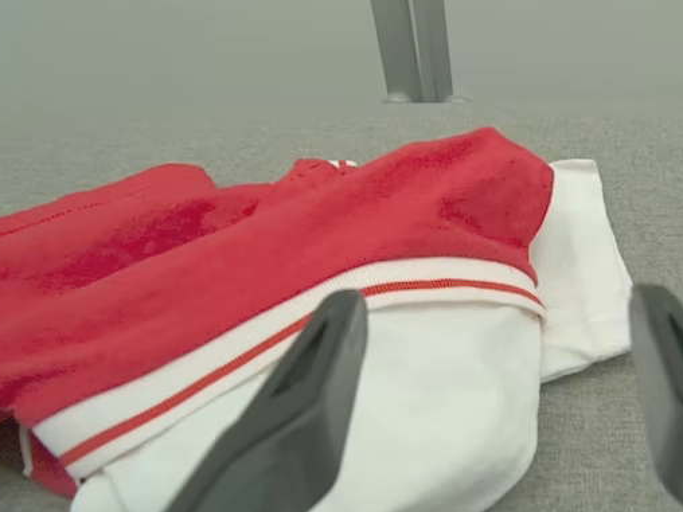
### Not the pixel distance, the real one: how far is the spot at pixel x=217, y=18 from the spot at pixel x=523, y=3?
A) 32.9 centimeters
B) 52.9 centimeters
A

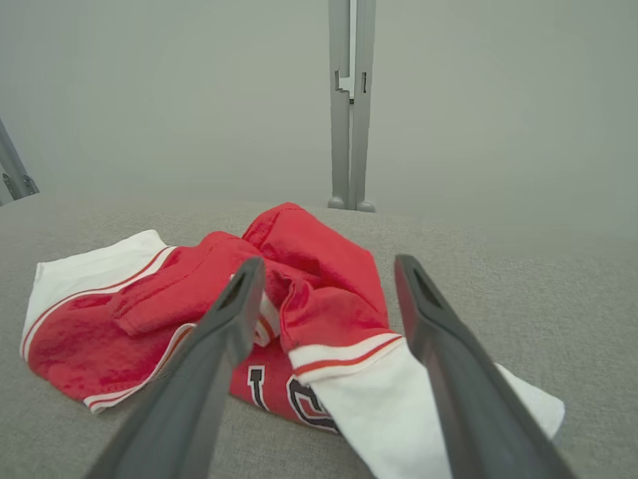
### Not the pixel distance, the real one: how far is the spot at pixel x=522, y=247 from the spot at pixel x=212, y=207?
A) 24.5 centimeters
B) 38.7 centimeters
B

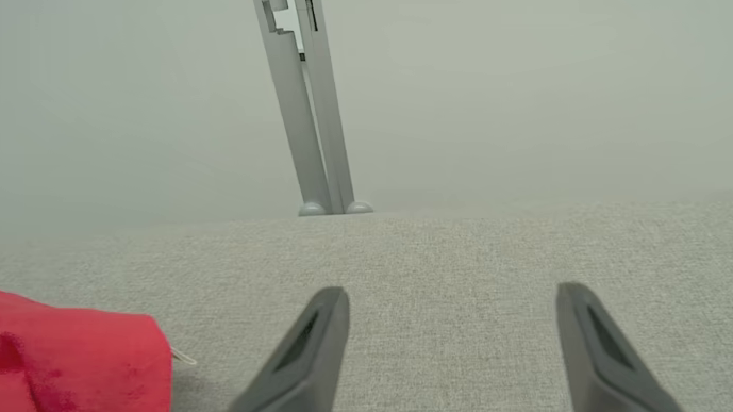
### Not the pixel distance, the real one: how far is the spot at pixel x=517, y=274 from the spot at pixel x=264, y=6?
A) 87.6 centimeters
B) 27.5 centimeters
C) 49.0 centimeters
D) 156.5 centimeters
C

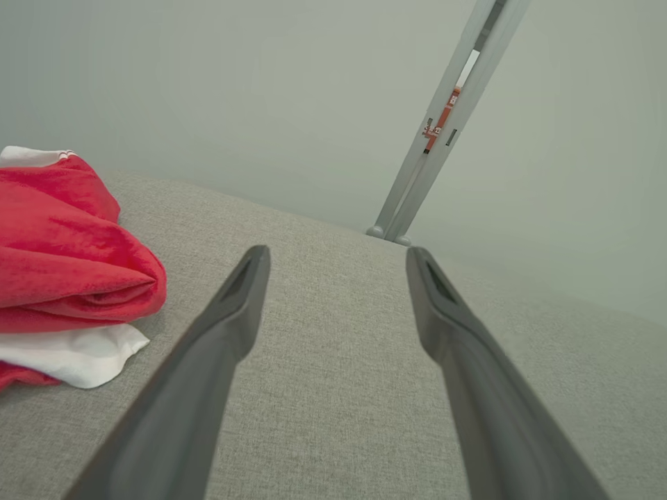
### Not the pixel distance, the real one: how far is the spot at pixel x=37, y=103 from the spot at pixel x=558, y=214?
A) 216.4 centimeters
B) 112.6 centimeters
B

